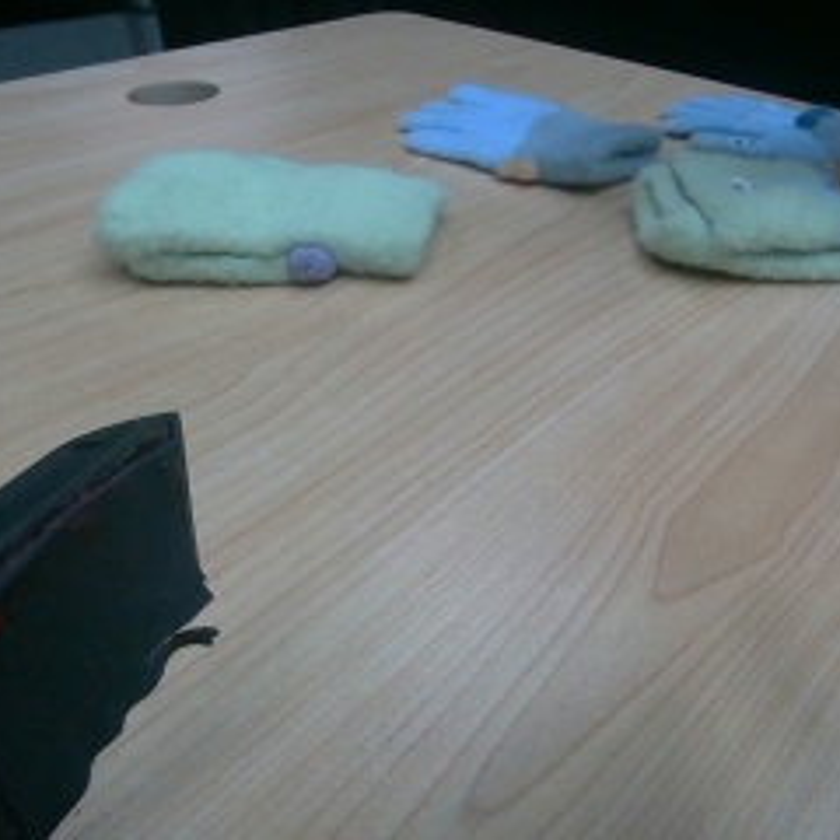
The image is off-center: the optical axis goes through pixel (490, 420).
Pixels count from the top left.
Query: Using the camera axes x forward, y left, z up, what are the x, y, z coordinates of the mitten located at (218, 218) in millimeters?
Result: [253, 91, 68]
